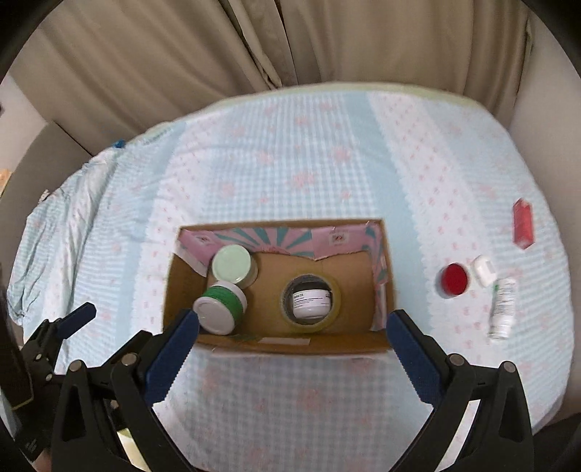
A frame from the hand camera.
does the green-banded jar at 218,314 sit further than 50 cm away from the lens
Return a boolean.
False
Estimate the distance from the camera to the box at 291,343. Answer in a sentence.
The estimated depth of the box at 291,343 from the camera is 25.2 cm.
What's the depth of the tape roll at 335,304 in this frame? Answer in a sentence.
Relative to the camera, the tape roll at 335,304 sits at a depth of 30.1 cm.
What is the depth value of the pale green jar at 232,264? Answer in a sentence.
The pale green jar at 232,264 has a depth from the camera of 34.2 cm.
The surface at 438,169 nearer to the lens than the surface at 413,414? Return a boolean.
False
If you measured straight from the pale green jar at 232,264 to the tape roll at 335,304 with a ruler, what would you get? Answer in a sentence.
In the real scene, the pale green jar at 232,264 and the tape roll at 335,304 are separated by 16.8 cm, point to point.
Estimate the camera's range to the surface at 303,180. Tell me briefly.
The scene depth at the surface at 303,180 is 42.3 cm.
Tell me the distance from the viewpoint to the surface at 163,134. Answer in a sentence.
The surface at 163,134 lies at roughly 63.4 cm from the camera.
